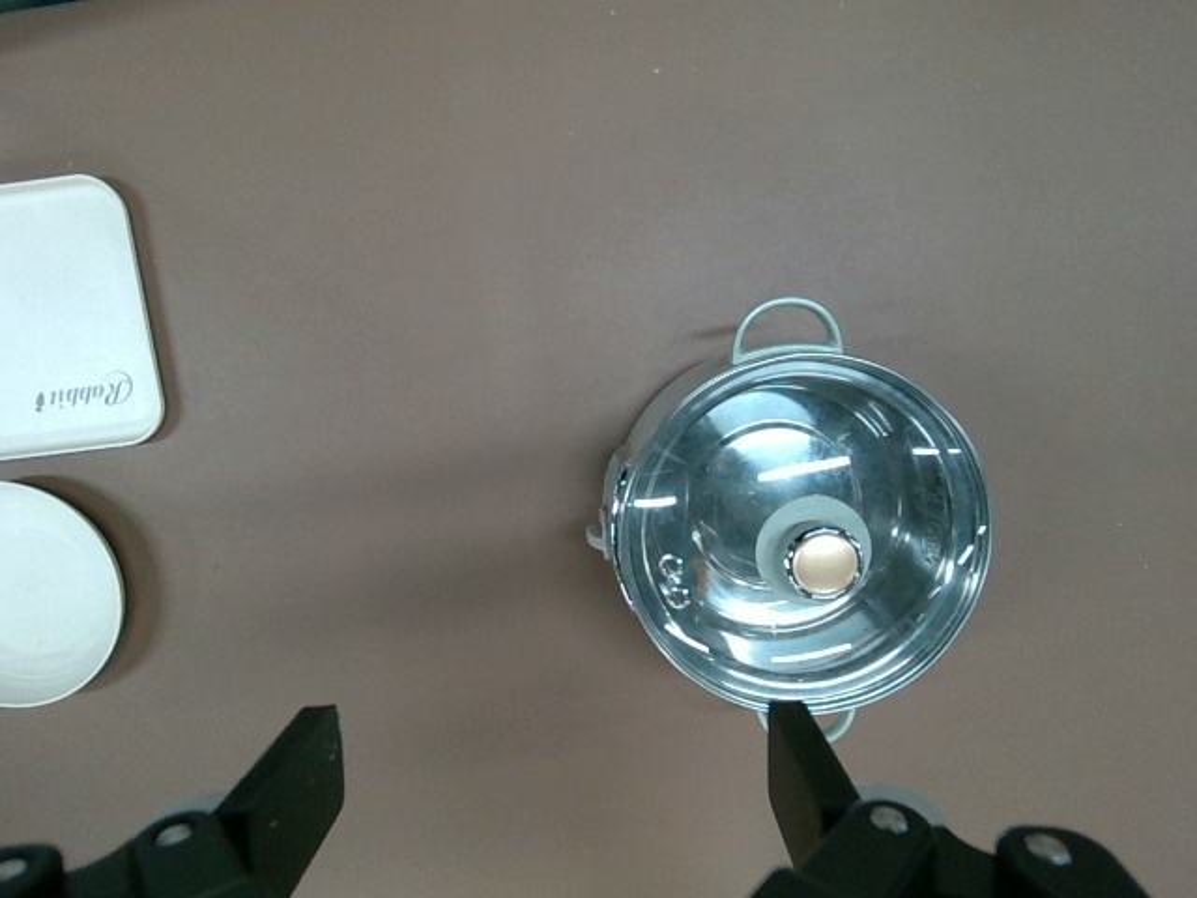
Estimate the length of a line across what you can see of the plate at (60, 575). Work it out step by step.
True span ~ 17.6 cm
Edge pixels: (61, 500), (61, 698)
Apparent span = 698 - 500 = 198 px
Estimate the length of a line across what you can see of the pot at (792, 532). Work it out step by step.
True span ~ 23.9 cm
Edge pixels: (678, 669), (915, 386)
Apparent span = sqrt((915 - 678)**2 + (669 - 386)**2) = 369 px
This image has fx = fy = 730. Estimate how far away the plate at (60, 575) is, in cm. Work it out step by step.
Distance = focal length * true span / apparent span = 730 * 17.6 / 198 = 64.9 cm
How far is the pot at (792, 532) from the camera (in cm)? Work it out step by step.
Distance = focal length * true span / apparent span = 730 * 23.9 / 369 = 47.3 cm
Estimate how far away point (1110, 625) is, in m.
0.602
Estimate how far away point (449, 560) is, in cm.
61.5
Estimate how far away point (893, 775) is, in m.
0.625
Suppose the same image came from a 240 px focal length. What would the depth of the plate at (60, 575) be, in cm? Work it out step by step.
Distance = focal length * true span / apparent span = 240 * 17.6 / 198 = 21.3 cm
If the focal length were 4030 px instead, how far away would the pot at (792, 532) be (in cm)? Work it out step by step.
Distance = focal length * true span / apparent span = 4030 * 23.9 / 369 = 261.0 cm
